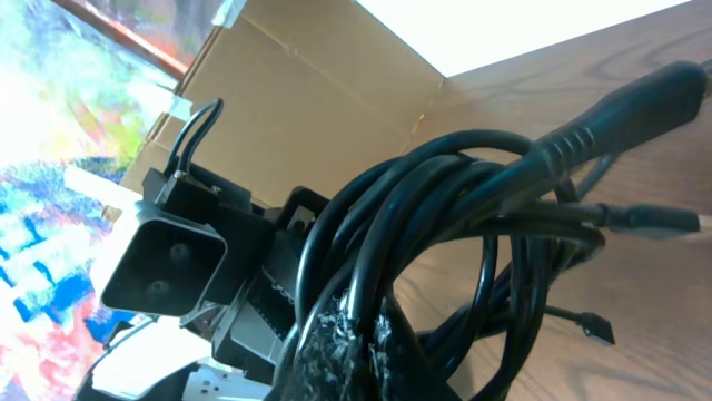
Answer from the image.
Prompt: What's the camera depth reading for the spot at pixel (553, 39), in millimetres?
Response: Roughly 753mm.

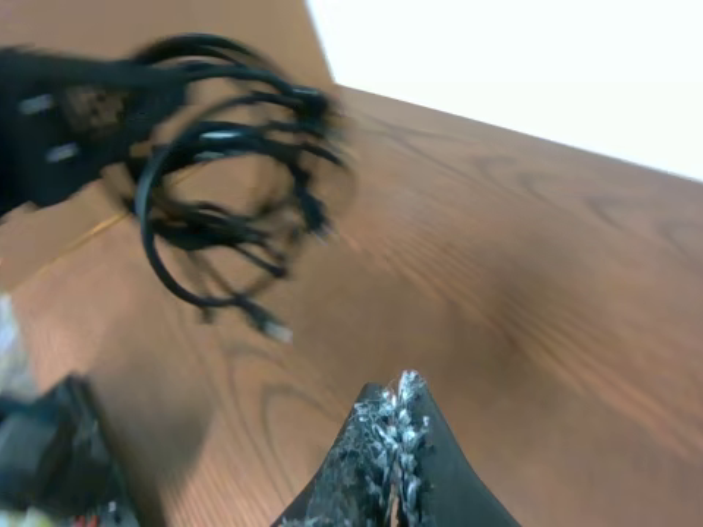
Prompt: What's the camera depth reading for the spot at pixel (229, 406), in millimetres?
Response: Roughly 573mm.

